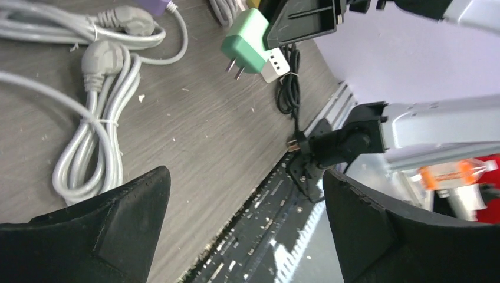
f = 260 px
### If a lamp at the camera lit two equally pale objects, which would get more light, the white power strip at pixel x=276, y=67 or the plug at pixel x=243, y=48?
the plug

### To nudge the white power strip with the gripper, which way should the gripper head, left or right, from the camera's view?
right

